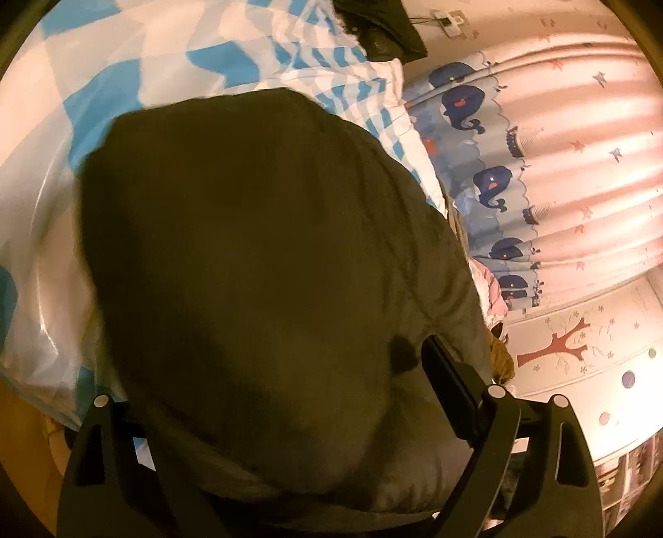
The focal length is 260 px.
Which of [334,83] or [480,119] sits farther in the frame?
[480,119]

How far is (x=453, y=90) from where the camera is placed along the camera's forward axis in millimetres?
799

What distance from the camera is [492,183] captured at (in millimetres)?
1003

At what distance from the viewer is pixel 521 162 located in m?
0.90

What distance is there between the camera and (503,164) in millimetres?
938

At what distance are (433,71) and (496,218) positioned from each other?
80.0cm

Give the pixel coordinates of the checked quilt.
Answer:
(137, 70)

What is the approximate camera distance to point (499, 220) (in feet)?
3.72

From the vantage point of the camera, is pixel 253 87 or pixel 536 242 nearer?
pixel 253 87

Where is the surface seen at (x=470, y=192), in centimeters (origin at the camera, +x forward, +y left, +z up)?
(104.3, -65.8, 36.2)

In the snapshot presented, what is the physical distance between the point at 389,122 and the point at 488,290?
1254mm

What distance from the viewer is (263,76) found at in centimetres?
17.0

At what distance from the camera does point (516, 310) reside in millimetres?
1532

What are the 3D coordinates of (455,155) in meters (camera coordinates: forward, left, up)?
(1.019, -0.589, 0.534)

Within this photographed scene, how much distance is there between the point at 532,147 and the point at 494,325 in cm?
113.2

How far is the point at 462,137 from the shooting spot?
0.95m

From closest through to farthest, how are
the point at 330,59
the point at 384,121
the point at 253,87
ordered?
the point at 253,87
the point at 330,59
the point at 384,121

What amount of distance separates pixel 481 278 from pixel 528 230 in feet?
1.43
